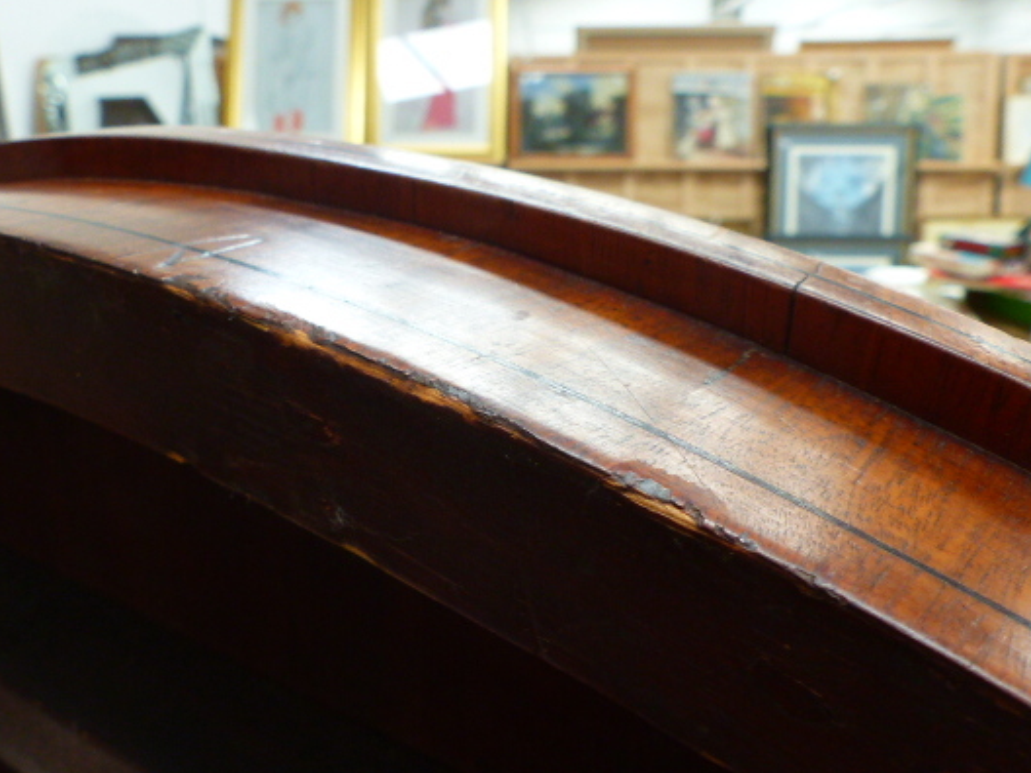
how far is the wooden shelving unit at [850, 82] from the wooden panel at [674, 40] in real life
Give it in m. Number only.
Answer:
0.663
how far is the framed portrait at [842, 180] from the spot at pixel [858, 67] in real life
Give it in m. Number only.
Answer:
0.521
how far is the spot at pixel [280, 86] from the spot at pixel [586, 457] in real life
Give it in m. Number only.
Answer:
2.436
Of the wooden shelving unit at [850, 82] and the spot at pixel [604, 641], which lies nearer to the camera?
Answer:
spot at pixel [604, 641]
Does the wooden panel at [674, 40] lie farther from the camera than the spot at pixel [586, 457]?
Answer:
Yep
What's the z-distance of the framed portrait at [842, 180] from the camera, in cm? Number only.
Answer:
403.7
